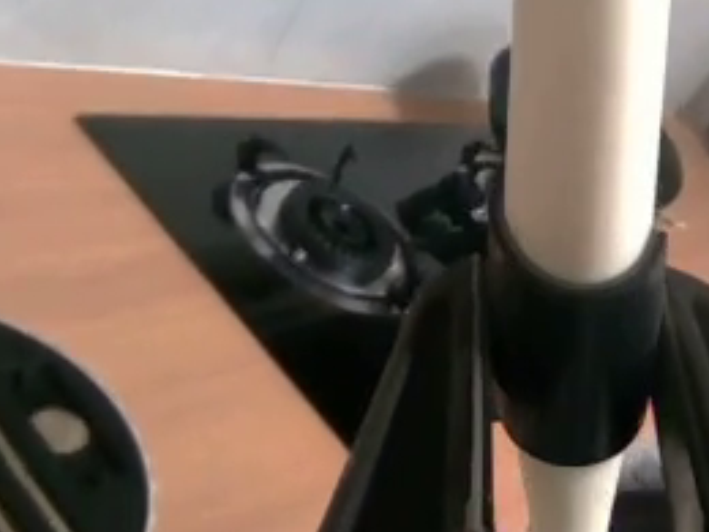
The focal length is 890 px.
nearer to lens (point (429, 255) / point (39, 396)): point (39, 396)
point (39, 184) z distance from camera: 71.6cm
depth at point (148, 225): 74.6cm
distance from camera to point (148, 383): 61.4cm
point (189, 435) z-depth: 59.6cm
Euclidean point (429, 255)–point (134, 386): 38.1cm
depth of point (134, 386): 60.4cm
